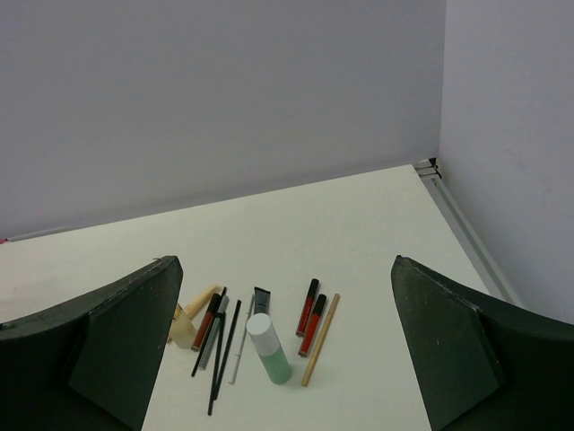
Operator: how far is the white-capped green bottle near (268, 350) from the table near (377, 224) in real life
Use inches.
Robot: 13.4
Operator: how far away is the spot at pixel (399, 53) from the spot at pixel (290, 370)
Use inches.
Robot: 23.5
Operator: Report the depth value at the black tube near (261, 300). Use inches.
Robot: 22.5
Operator: How far into the scene is the white-capped green bottle near (268, 350), counting from the camera, in inches?
Robot: 16.5
Operator: How far is the tan stick near (321, 339) from me, looking through this camera, in inches?
Robot: 19.6
Operator: Using depth, how far is the tan stick near (321, 339) from the black tube near (261, 300), in inches?
Robot: 4.8
